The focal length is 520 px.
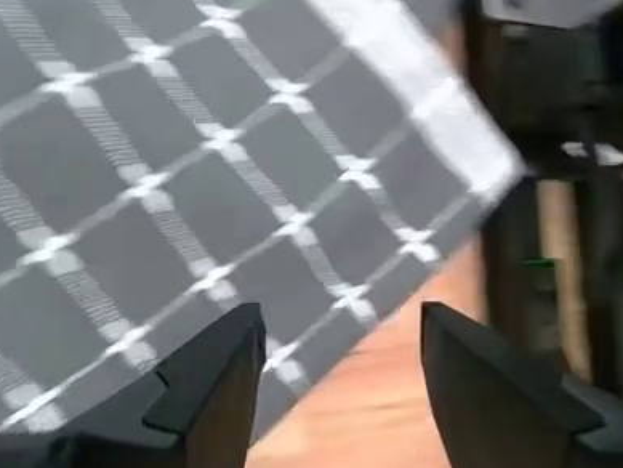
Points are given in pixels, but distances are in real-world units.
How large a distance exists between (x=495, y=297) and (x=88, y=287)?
0.519ft

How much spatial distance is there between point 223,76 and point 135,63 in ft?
0.10

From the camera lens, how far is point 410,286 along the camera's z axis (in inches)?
7.38

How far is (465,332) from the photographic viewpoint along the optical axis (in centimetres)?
8.5

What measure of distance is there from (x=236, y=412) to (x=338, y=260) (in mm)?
111

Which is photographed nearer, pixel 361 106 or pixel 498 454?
pixel 498 454

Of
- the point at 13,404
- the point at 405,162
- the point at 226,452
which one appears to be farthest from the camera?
the point at 405,162

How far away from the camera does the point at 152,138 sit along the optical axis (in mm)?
172

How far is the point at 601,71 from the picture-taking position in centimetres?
16.9

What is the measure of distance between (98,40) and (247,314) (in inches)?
4.92

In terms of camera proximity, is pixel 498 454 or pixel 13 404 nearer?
pixel 498 454

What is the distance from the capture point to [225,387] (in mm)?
68

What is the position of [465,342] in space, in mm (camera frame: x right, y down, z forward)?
(24, 17, 82)

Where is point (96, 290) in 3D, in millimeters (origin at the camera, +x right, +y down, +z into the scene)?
(-68, 18, 162)

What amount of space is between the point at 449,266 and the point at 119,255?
134 millimetres

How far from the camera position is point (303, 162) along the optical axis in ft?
0.61

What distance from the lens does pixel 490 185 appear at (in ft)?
0.66

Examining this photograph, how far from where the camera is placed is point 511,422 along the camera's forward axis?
6.9cm

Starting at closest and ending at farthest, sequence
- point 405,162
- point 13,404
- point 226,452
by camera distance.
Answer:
point 226,452
point 13,404
point 405,162

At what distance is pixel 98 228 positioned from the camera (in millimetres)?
164

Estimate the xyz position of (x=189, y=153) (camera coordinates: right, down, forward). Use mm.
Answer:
(-41, -27, 176)

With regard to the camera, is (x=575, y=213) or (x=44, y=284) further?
(x=575, y=213)

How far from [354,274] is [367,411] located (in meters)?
0.06
